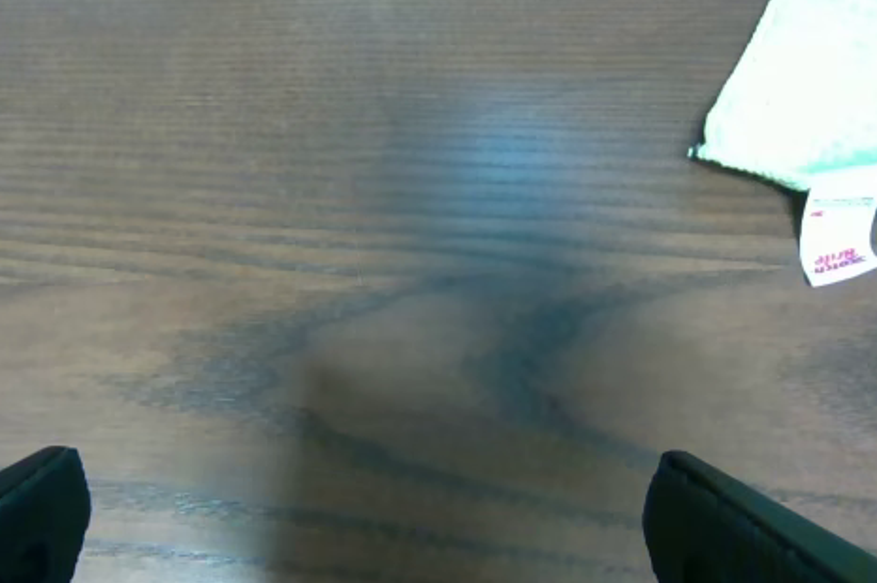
Question: Looking at the image, how far left or right of the fingertips is the cloth @ (838, 96)? Round it. Tell me briefly.
Answer: It comes to 0.19 m right.

Question: What lateral correction lines the TCP up with the tag @ (838, 256)? Round it. Tell me briefly.
Answer: Something like 0.17 m right.

Question: Would a 0.2 m advance of the TCP along its approach vector fall short of the tag @ (838, 256)? (Y/N)
Answer: N

Question: you need to point at the cloth @ (838, 96) - up or down in your camera picture? Tell me briefly.
Answer: Head up to aim at the cloth @ (838, 96).

